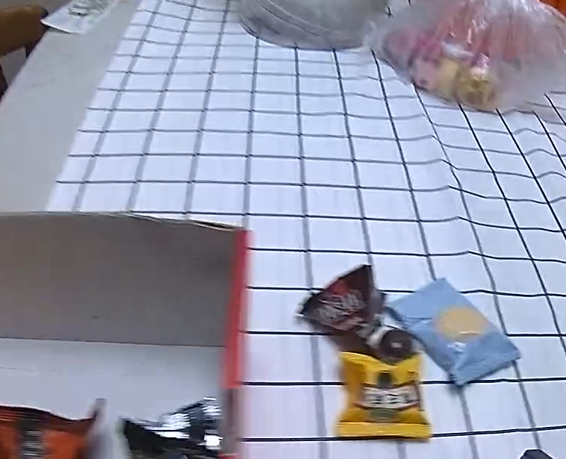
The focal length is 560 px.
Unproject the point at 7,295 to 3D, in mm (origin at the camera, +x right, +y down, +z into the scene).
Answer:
(-173, 35, 317)

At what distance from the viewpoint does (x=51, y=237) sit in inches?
11.36

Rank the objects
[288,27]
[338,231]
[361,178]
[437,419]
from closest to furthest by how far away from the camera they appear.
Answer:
[437,419] → [338,231] → [361,178] → [288,27]

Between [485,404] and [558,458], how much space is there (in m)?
0.062

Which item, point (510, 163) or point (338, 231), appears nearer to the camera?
point (338, 231)

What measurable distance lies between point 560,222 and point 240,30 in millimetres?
454

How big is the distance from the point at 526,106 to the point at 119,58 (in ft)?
1.572

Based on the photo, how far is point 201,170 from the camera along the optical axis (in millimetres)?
480

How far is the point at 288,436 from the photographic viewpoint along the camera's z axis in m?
0.310

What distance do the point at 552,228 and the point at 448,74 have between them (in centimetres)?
21.7

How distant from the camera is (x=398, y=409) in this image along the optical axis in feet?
1.014

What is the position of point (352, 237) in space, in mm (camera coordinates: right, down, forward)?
(54, 6, 432)

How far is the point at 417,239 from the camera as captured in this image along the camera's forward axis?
0.436 meters

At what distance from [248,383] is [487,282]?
0.653 feet

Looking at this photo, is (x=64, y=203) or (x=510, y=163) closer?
(x=64, y=203)

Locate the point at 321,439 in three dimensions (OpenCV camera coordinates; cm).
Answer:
(2.1, 12.3, 31.0)

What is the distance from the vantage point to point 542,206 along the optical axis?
19.02 inches

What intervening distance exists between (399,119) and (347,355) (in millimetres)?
307

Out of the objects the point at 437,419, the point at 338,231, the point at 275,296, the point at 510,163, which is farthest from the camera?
the point at 510,163

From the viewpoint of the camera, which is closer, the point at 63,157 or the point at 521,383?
the point at 521,383

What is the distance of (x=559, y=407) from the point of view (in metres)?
0.330

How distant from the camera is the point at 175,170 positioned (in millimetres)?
478

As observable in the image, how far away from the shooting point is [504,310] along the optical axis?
390mm
